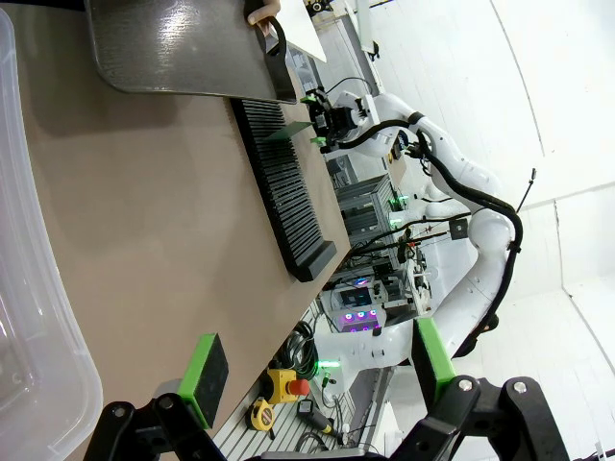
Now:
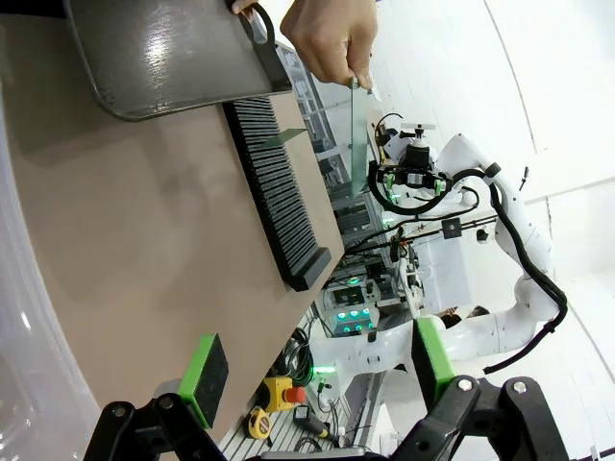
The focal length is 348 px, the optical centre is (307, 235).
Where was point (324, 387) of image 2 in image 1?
[328, 382]
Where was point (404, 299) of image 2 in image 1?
[411, 300]
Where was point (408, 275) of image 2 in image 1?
[416, 276]
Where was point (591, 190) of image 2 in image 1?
[598, 193]
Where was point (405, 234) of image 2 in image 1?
[412, 236]
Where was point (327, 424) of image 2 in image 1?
[331, 420]
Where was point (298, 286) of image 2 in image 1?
[302, 277]
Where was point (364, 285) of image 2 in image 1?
[371, 286]
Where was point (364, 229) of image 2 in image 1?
[372, 229]
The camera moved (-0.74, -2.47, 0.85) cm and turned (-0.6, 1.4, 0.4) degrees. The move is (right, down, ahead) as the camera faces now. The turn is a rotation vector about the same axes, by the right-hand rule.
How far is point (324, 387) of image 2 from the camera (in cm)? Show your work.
In image 1: (328, 382)
Lens distortion: too large to triangulate
Estimated depth: about 93.5 cm
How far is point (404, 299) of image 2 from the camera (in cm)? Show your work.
In image 1: (411, 300)
Lens distortion: small
With the camera's turn undone = (411, 300) rotated by (0.6, -1.4, -0.4) degrees = (402, 295)
Parallax in y = 295 - 299 = -4 px, too small to triangulate
Estimated depth: about 268.2 cm
